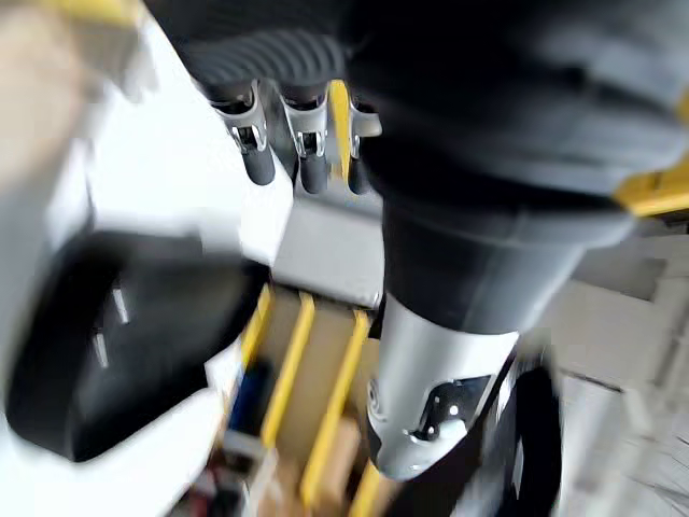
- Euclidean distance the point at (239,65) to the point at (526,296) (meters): 0.09
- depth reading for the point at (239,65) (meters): 0.08
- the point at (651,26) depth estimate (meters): 0.05
